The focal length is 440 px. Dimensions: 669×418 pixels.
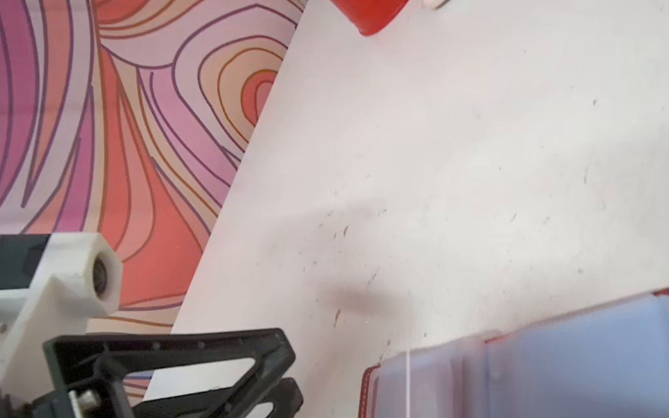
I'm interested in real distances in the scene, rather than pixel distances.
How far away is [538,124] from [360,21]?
263mm

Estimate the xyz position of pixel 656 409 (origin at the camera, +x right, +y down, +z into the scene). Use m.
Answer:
(0.095, 0.055, 0.110)

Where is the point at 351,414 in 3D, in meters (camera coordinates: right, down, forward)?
(0.009, 0.102, 0.222)

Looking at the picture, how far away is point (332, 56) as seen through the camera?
1.663ft

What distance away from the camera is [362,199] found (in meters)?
0.316

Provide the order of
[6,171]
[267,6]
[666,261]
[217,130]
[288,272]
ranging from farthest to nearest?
[267,6] → [217,130] → [6,171] → [288,272] → [666,261]

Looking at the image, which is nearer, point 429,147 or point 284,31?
point 429,147

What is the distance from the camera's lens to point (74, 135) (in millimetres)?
569

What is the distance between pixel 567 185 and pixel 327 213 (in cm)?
19.9

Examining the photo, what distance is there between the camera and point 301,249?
358mm

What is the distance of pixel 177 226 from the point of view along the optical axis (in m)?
0.607

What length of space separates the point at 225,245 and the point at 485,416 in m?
0.402

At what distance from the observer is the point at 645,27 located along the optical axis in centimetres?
18.8

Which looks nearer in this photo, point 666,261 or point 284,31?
point 666,261

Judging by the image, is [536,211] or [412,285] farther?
[412,285]

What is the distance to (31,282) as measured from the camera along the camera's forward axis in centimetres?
20.8

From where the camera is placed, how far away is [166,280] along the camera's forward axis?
1.935 ft

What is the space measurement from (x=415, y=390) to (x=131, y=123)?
52.9cm

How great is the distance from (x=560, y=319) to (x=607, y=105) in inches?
3.69

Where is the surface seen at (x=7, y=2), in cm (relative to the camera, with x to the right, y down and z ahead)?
(-33.5, -19.6, 55.8)

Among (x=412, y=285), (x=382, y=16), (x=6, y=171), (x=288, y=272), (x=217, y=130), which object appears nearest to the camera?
(x=412, y=285)

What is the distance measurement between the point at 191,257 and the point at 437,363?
0.487m

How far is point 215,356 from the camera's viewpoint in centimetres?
17.4
